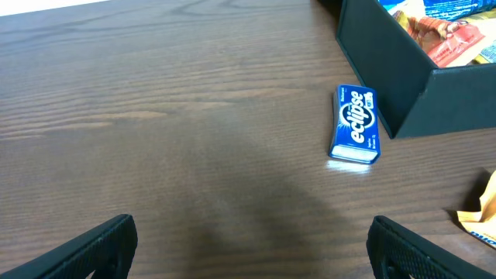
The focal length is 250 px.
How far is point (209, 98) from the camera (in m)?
0.291
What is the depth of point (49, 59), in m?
0.369
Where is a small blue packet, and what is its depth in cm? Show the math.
Pixel: (355, 146)
Endpoints: (334, 122), (378, 125)
Size in the image = √((378 - 334)² + (125 - 122)²) = 44 px
True size ≈ 3.8 cm
Depth = focal length × true size / size in the image = 250 × 3.8 / 44 = 21.6 cm
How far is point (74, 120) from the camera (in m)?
0.284
